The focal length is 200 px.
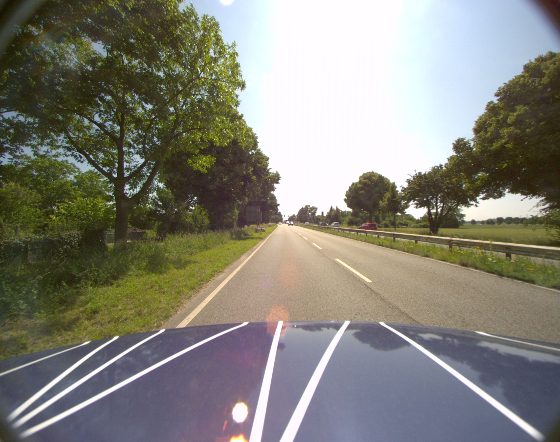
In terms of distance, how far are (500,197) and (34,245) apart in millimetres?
36904

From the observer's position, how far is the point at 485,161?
1558cm

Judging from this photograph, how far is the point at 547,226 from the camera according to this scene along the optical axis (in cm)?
2186

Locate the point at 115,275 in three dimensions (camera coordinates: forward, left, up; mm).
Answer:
(5199, 4391, -1379)

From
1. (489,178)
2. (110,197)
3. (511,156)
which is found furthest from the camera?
(489,178)

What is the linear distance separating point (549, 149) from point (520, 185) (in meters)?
5.37

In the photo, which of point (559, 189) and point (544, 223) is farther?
point (544, 223)

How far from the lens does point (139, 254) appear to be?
269 inches

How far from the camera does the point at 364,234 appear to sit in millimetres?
17367

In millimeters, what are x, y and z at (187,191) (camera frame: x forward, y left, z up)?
(20496, 9728, 3287)

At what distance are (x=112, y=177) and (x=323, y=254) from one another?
1012 cm

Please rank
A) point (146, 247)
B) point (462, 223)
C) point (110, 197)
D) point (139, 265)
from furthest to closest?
1. point (462, 223)
2. point (110, 197)
3. point (146, 247)
4. point (139, 265)

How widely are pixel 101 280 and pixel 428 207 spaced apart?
32764mm

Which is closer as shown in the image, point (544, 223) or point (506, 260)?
point (506, 260)

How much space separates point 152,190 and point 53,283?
6.20 meters

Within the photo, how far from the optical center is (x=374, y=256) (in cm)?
899

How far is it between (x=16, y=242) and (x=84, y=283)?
440 inches

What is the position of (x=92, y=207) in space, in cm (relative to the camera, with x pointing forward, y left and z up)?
(1541, 1480, 125)

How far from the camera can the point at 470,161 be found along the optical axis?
17178 mm

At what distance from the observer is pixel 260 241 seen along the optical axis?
53.2 ft

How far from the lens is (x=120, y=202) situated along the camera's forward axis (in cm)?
847

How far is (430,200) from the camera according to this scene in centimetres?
2570

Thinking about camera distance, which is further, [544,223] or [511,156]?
[544,223]
